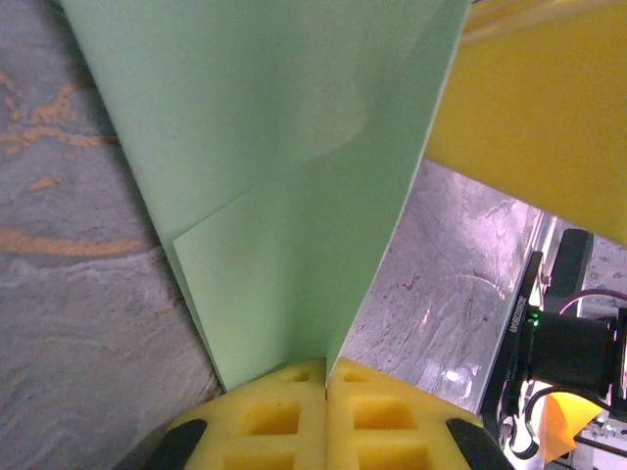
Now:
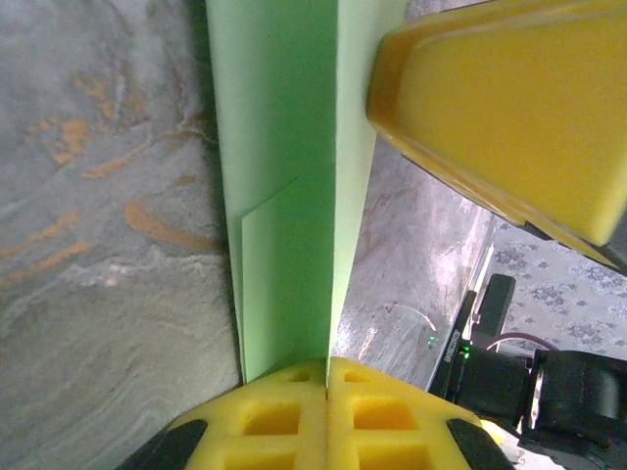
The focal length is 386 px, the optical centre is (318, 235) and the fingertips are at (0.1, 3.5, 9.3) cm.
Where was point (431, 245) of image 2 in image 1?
[460, 209]
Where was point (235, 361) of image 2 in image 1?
[179, 366]
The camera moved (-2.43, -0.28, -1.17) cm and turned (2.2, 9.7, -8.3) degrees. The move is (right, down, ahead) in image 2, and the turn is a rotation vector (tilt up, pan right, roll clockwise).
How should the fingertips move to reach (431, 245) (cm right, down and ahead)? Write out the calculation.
In image 1: (460, 209)
Lens distortion: small
Without the rotation = (460, 209) rotated by (-2.2, -9.7, 8.3) degrees = (391, 240)
Disparity in x = 391 - 431 = -40 px
Pixels from centre = 391 - 318 = 73 px
Depth = (focal length × move right - pixels from centre × move ahead) / disparity = (386 × (-2.43) - 73 × (-1.17)) / (-40) = (-937.98 - (-85.41)) / (-40) = -852.57 / (-40) = 21.3 cm
Right of the camera = (x - centre x) × depth / focal length = (431 - 318) × 21.3 / 386 = 6.2 cm
Down from the camera = (y - centre y) × depth / focal length = (245 - 235) × 21.3 / 386 = 0.6 cm
From the fingertips = (right, down, depth) - fingertips = (6.2, 0.6, 21.3) - (0.1, 3.5, 9.3) = (6.1, -2.9, 12.0) cm
Between the fingers? no
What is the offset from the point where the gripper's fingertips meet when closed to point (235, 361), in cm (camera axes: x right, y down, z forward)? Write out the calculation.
In image 1: (179, 366)
Lens distortion: small
Without the rotation = (179, 366) rotated by (-2.2, -9.7, 8.3) degrees = (76, 366)
Disparity in x = 76 - 235 = -159 px
Pixels from centre = 76 - 318 = -242 px
Depth = (focal length × move right - pixels from centre × move ahead) / disparity = (386 × (-2.43) - (-242) × (-1.17)) / (-159) = (-937.98 - 283.14) / (-159) = -1221.12 / (-159) = 7.7 cm
Right of the camera = (x - centre x) × depth / focal length = (235 - 318) × 7.7 / 386 = -1.7 cm
Down from the camera = (y - centre y) × depth / focal length = (361 - 235) × 7.7 / 386 = 2.5 cm
From the fingertips = (right, down, depth) - fingertips = (-1.7, 2.5, 7.7) - (0.1, 3.5, 9.3) = (-1.8, -1.0, -1.6) cm
Between the fingers? maybe
